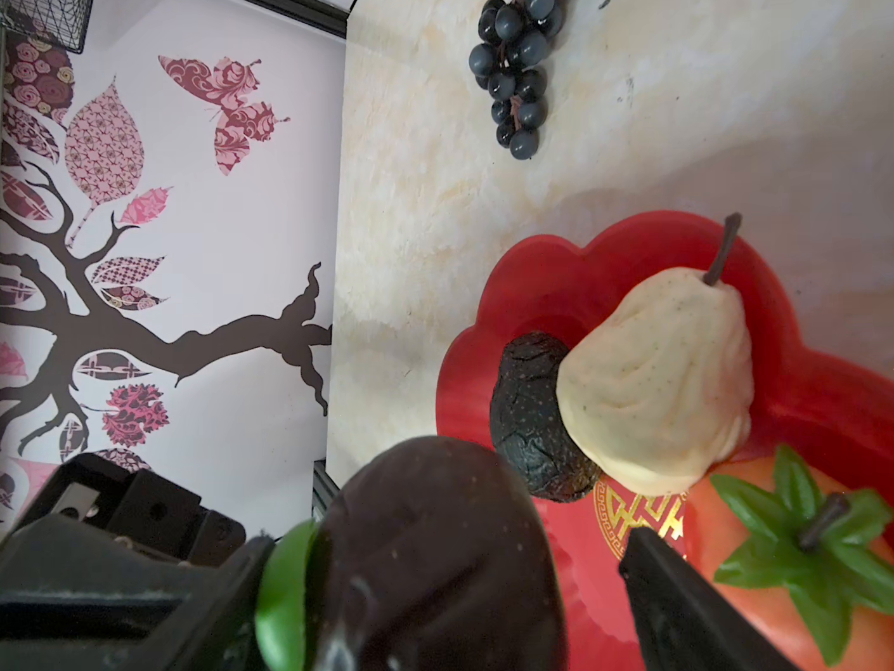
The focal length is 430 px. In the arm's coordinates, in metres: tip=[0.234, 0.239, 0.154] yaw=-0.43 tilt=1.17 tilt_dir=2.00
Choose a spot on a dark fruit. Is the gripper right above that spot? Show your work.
Dark fruit: pixel (532, 441)
Going straight down, the gripper lands at: (454, 558)
Gap right in the image ~ -0.077 m, after correcting for the viewing angle (in raw pixels, the point is right of the landing spot)
Gap up in the image ~ 0.014 m
Image right, in the arm's axes = (cos(yaw), sin(yaw)) = (cos(-0.43), sin(-0.43)) = (0.909, -0.417)
Image up, in the arm's axes = (-sin(yaw), cos(yaw)) = (0.417, 0.909)
Move = gap right * image right + gap up * image up = -0.077 * (0.909, -0.417) + 0.014 * (0.417, 0.909) = (-0.064, 0.045) m
New position = tip + move = (0.234, 0.239) + (-0.064, 0.045) = (0.170, 0.284) m
Distance to move = sqrt((-0.064)**2 + 0.045**2) = 0.078 m
Lined up (within 0.02 m)? 0.078 >= 0.02, so no
